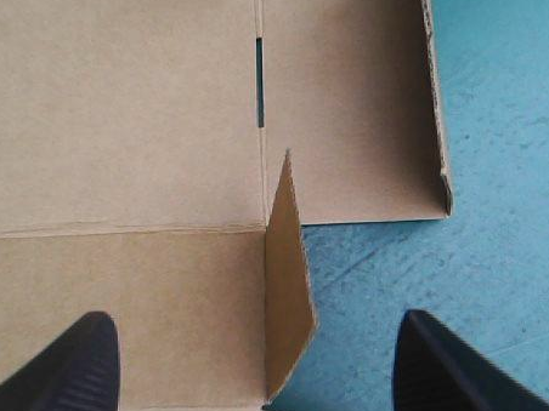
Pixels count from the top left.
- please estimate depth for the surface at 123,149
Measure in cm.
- 34.8 centimeters.
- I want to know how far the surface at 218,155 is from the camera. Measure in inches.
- 13.7 inches.
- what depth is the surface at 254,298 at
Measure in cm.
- 33.0 centimeters.
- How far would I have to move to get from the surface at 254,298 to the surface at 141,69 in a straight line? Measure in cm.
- 15.3 centimeters.
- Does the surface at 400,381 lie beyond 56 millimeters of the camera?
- Yes.
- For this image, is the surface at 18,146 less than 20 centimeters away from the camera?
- No.
